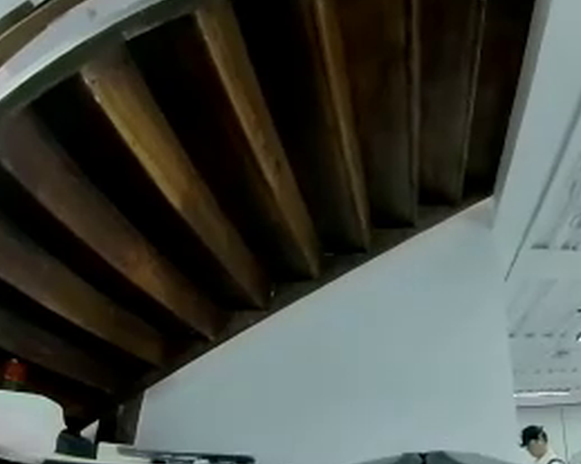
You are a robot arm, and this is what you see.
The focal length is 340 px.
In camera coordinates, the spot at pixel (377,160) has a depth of 136.1 cm.
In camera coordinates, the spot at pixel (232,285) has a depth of 146.7 cm.
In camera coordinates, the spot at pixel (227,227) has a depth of 132.6 cm.
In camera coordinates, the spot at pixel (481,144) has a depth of 148.0 cm.
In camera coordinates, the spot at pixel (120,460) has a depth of 41.7 cm.
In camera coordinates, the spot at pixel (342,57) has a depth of 102.9 cm.
